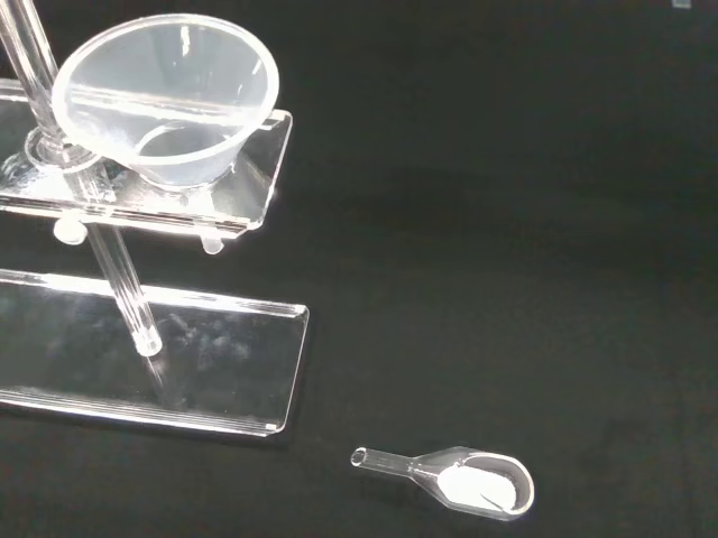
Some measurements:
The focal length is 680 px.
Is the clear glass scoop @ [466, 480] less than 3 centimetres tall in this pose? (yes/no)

yes

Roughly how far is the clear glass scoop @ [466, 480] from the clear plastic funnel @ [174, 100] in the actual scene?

26.3 centimetres

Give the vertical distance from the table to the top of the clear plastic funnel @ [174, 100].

22.2 centimetres

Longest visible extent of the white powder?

4.5 centimetres

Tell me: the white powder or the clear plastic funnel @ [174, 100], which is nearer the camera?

the clear plastic funnel

